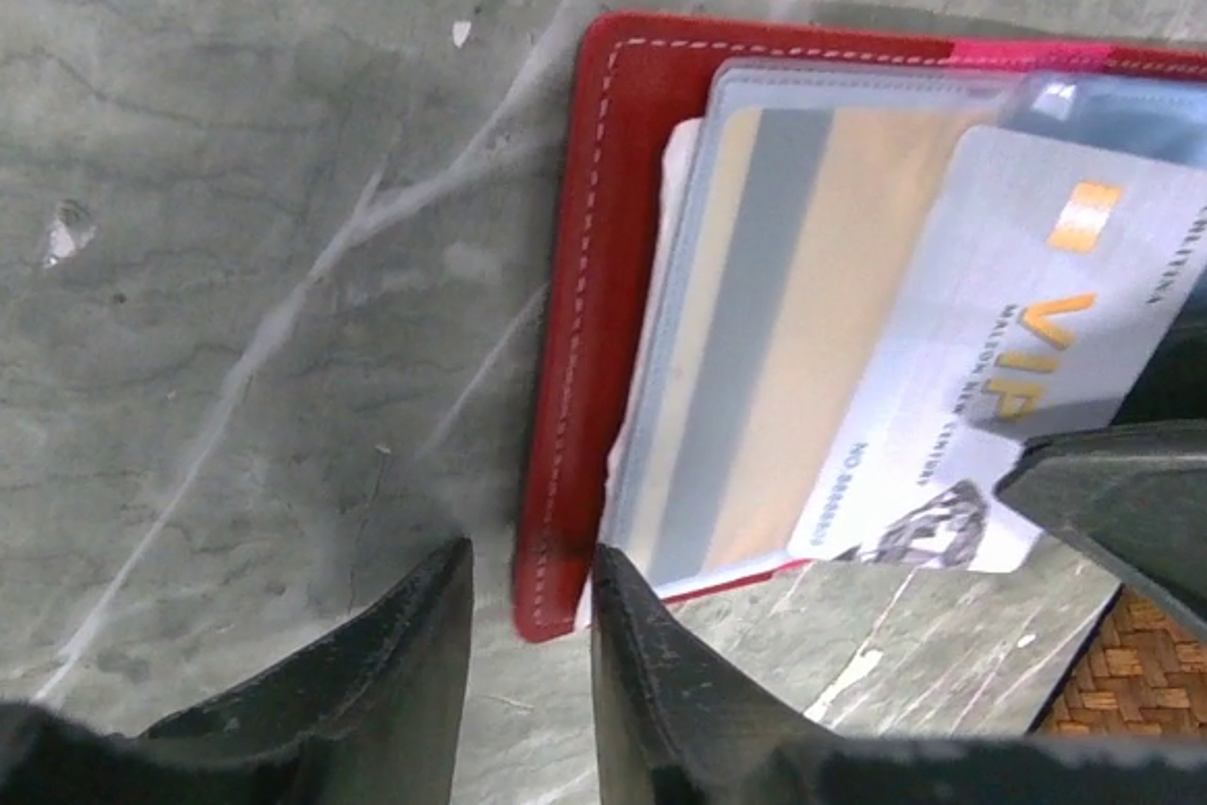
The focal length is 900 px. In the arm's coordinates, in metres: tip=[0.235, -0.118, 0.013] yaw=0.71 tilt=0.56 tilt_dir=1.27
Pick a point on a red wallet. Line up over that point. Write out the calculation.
Red wallet: at (650, 54)
Going straight down, the gripper lands at: (518, 546)
Offset right in the image: about 0.018 m
Offset up in the image: about 0.077 m
Image right, in the arm's axes = (cos(yaw), sin(yaw)) = (cos(0.71), sin(0.71)) = (0.758, 0.652)
Image up, in the arm's axes = (-sin(yaw), cos(yaw)) = (-0.652, 0.758)
Move = offset right * image right + offset up * image up = 0.018 * (0.758, 0.652) + 0.077 * (-0.652, 0.758) = (-0.037, 0.070) m
New position = tip + move = (0.235, -0.118) + (-0.037, 0.070) = (0.198, -0.048) m
Length of the move = sqrt((-0.037)^2 + 0.070^2) = 0.079 m
Lined up to begin with (within 0.02 m)? 0.079 >= 0.02, so no
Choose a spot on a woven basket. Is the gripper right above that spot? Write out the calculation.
Woven basket: at (1152, 687)
Going straight down, the gripper lands at: (518, 546)
Offset right in the image: about 0.214 m
Offset up in the image: about -0.126 m
Image right, in the arm's axes = (cos(yaw), sin(yaw)) = (cos(0.71), sin(0.71)) = (0.758, 0.652)
Image up, in the arm's axes = (-sin(yaw), cos(yaw)) = (-0.652, 0.758)
Move = offset right * image right + offset up * image up = 0.214 * (0.758, 0.652) + (-0.126) * (-0.652, 0.758) = (0.244, 0.044) m
New position = tip + move = (0.235, -0.118) + (0.244, 0.044) = (0.479, -0.074) m
Length of the move = sqrt(0.244^2 + 0.044^2) = 0.248 m
Lined up (within 0.02 m)? 0.248 >= 0.02, so no
